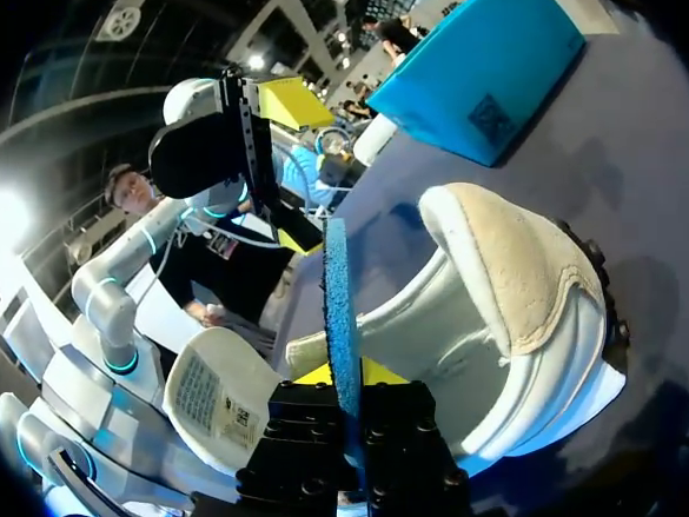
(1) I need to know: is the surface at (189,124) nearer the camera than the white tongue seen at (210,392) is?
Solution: no
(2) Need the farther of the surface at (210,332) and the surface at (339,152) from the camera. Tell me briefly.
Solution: Probably the surface at (339,152).
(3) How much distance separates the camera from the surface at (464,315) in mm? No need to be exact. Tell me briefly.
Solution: Maybe 109 mm.
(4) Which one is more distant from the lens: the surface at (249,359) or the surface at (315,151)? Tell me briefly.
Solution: Looks like the surface at (315,151).
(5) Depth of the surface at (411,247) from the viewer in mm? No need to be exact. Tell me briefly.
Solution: About 300 mm from the camera.
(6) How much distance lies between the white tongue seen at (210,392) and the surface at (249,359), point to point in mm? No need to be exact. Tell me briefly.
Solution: My estimate is 32 mm.
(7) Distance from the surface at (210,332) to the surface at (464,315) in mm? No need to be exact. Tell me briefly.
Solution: 126 mm
